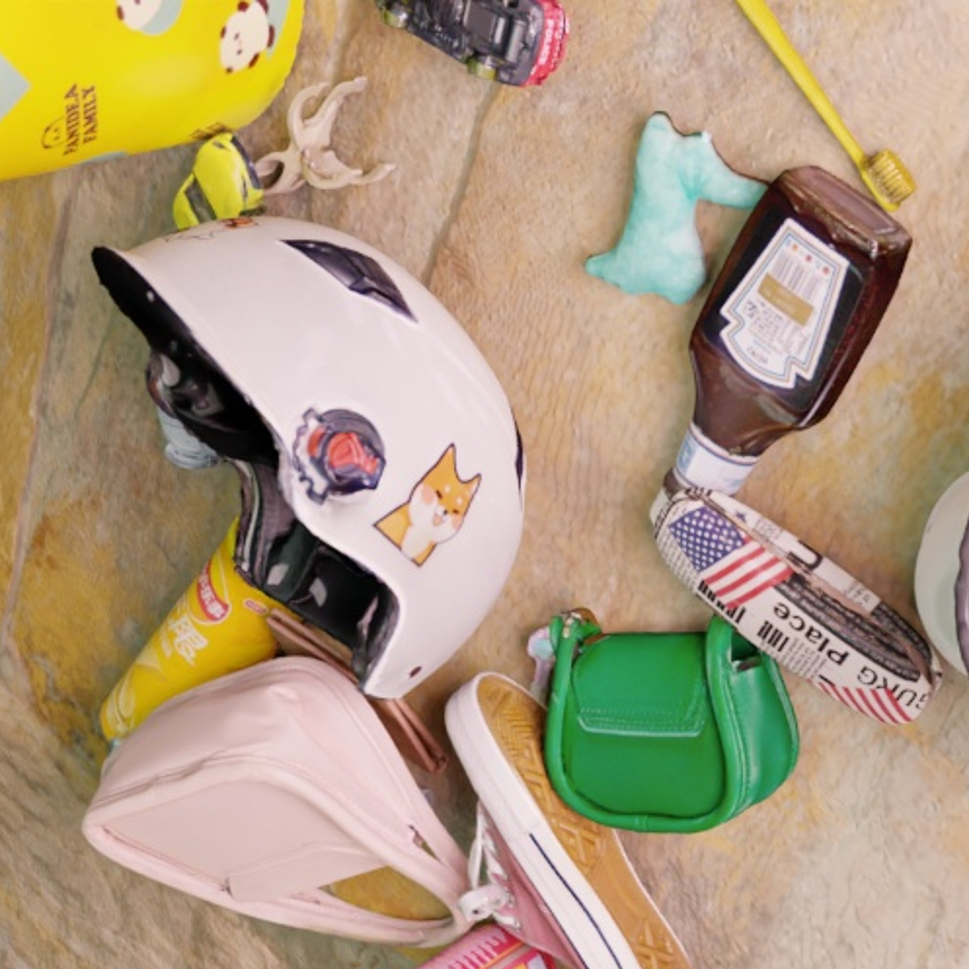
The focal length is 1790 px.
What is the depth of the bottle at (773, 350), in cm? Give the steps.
Edges: (859, 190), (694, 488)
Real size across the view ≈ 16.6 cm
Size in pixels = √((859 - 694)² + (488 - 190)²) = 341 px
Depth = focal length · real size / size in pixels = 1790 · 16.6 / 341 = 87.1 cm
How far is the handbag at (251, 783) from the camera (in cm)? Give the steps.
Edges: (97, 788), (468, 922)
Real size across the view ≈ 23.9 cm
Size in pixels = √((468 - 97)² + (922 - 788)²) = 394 px
Depth = focal length · real size / size in pixels = 1790 · 23.9 / 394 = 108.6 cm
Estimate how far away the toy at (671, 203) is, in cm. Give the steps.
Edges: (707, 133), (631, 294)
Real size across the view ≈ 8.7 cm
Size in pixels = √((707 - 631)² + (294 - 133)²) = 178 px
Depth = focal length · real size / size in pixels = 1790 · 8.7 / 178 = 87.5 cm
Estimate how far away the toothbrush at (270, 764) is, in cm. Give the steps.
Edges: (106, 761), (444, 761)
Real size across the view ≈ 21.5 cm
Size in pixels = 444 - 106 = 338 px
Depth = focal length · real size / size in pixels = 1790 · 21.5 / 338 = 113.9 cm
